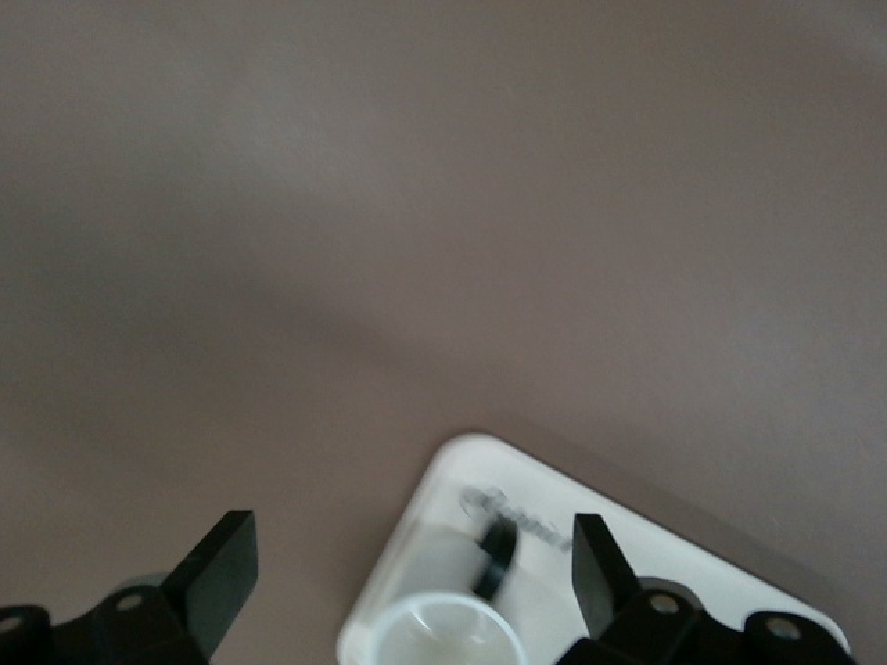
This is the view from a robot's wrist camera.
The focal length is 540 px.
Query: how far till the fingertips are even with the cup at pixel (441, 622)
In centimeters, please. Number only.
Result: 21.1
Query: What side-to-side motion aligns the claw with the cup at pixel (441, 622) in centimeters? Number only. Count right as positive.
Result: 0.5
Query: Identify whether the end effector should move up or down in the wrist image to point at the cup at pixel (441, 622).
Result: down
